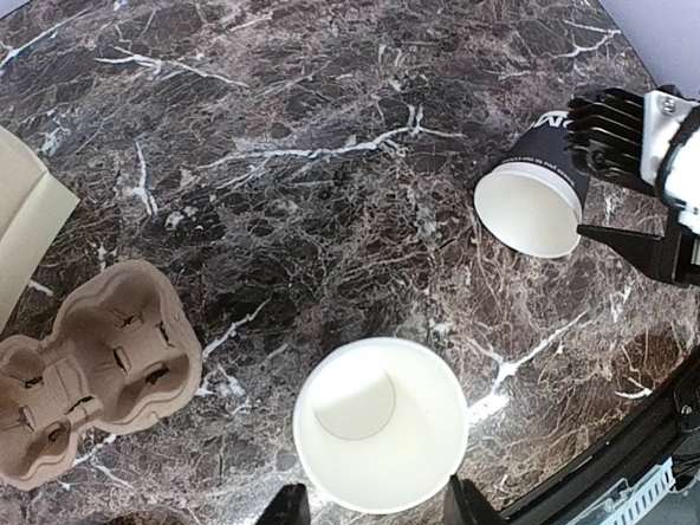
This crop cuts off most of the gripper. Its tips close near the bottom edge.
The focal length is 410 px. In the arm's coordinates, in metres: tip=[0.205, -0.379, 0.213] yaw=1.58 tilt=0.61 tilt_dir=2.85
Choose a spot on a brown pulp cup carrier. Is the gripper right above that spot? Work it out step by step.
Brown pulp cup carrier: at (116, 367)
Where the gripper would land: (320, 403)
Offset right in the picture ≈ -0.155 m
Offset up in the picture ≈ 0.021 m
Picture right, in the arm's axes = (cos(yaw), sin(yaw)) = (cos(1.58), sin(1.58)) = (-0.009, 1.000)
Picture up, in the arm's axes = (-sin(yaw), cos(yaw)) = (-1.000, -0.009)
Move = offset right × picture right + offset up × picture up = -0.155 × (-0.009, 1.000) + 0.021 × (-1.000, -0.009) = (-0.020, -0.155) m
New position = tip + move = (0.205, -0.379) + (-0.020, -0.155) = (0.185, -0.534) m
Length of the move = √((-0.020)² + (-0.155)²) = 0.156 m
Lined up (within 0.02 m)? 0.156 ≥ 0.02, so no
